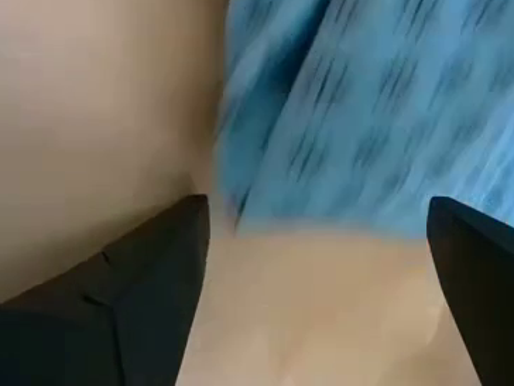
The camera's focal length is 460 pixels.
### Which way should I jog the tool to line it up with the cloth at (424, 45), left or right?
right

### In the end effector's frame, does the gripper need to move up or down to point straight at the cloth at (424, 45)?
up

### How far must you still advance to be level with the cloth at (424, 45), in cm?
1.0 cm

